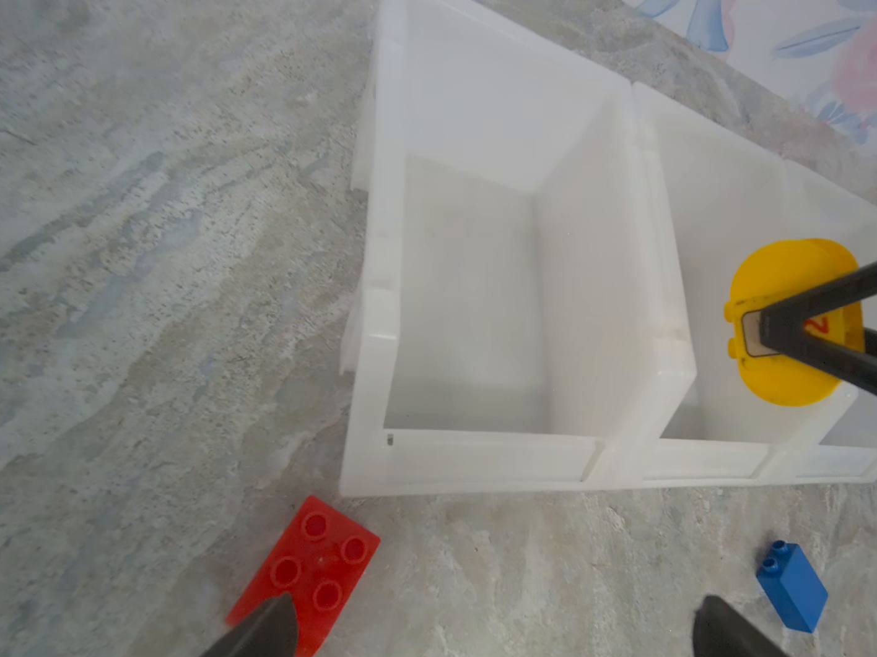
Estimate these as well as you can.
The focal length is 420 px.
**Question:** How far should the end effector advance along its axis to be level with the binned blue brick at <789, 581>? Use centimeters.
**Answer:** 11.5

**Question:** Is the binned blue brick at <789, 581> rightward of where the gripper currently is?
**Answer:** yes

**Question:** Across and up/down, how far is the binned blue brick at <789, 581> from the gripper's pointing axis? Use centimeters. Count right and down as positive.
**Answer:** [18.6, 13.3]

